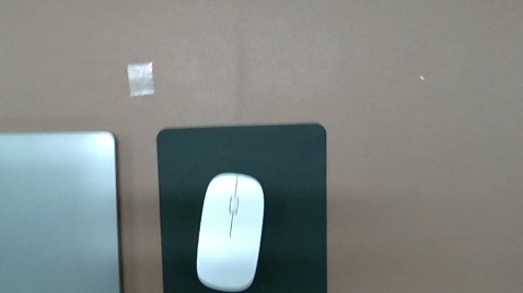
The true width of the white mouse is 6 cm.
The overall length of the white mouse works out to 11 cm.
